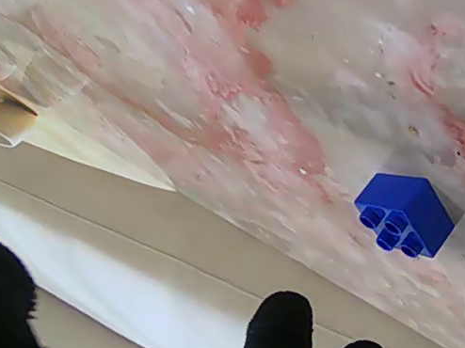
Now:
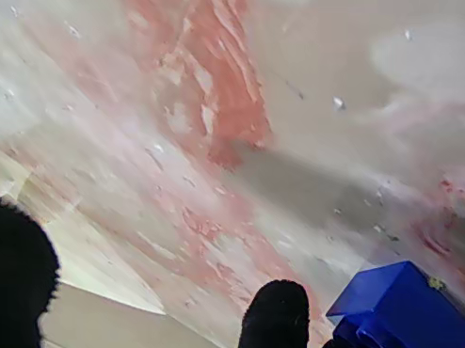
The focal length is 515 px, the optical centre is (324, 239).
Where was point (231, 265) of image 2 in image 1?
[246, 127]
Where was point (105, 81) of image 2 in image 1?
out of view
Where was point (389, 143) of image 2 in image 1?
out of view
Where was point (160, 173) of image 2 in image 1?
[188, 35]
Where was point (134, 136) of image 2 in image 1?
out of view
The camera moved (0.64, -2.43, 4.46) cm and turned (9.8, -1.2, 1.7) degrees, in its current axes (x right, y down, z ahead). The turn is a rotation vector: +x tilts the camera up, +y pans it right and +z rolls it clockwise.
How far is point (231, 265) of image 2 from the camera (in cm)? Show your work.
Same point in image 1: (246, 127)
Lens distortion: small
With the camera's turn undone = (246, 127) rotated by (-9.8, 1.2, -1.7) degrees = (257, 219)
Shift in y = 219 - 265 = -46 px
Pixels from centre = 219 - 239 = -20 px
Depth = (focal length · move down - pixels from centre · move ahead) / shift = (515 · (-2.43) - (-20) · 4.46) / (-46) = (-1251.45 - (-89.2)) / (-46) = -1162.25 / (-46) = 25.3 cm
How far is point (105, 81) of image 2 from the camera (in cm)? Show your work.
Same point in image 1: out of view, so can't triangulate
Estimated depth ≈ 17.9 cm
